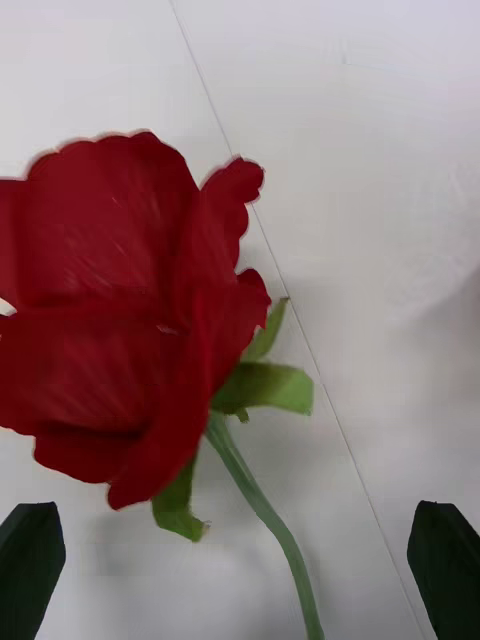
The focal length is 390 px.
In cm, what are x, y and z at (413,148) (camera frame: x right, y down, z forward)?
(7.6, -7.4, 16.8)

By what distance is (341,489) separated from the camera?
5.45 inches

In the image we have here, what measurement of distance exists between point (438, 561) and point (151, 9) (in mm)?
223

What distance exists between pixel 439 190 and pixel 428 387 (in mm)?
84

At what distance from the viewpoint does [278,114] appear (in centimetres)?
16.5

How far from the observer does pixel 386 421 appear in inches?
5.69

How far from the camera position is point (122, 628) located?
124 mm

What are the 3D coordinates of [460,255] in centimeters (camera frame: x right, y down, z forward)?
(9.2, -2.7, 16.0)

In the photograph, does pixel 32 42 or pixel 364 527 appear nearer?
pixel 364 527

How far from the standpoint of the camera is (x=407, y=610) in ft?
0.44

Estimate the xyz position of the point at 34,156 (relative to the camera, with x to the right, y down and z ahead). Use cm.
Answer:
(-7.9, -6.4, 15.1)

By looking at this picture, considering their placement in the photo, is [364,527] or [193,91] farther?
[193,91]

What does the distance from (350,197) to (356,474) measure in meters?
0.11

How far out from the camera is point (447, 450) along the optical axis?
0.14m

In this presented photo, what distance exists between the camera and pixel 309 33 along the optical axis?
0.17m

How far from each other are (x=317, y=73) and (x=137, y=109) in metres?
0.08

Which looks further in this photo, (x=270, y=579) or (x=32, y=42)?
(x=32, y=42)

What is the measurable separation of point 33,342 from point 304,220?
11.1 centimetres

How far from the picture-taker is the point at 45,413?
0.285ft

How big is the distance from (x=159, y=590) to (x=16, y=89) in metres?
0.19

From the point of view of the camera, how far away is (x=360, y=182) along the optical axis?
0.16 meters
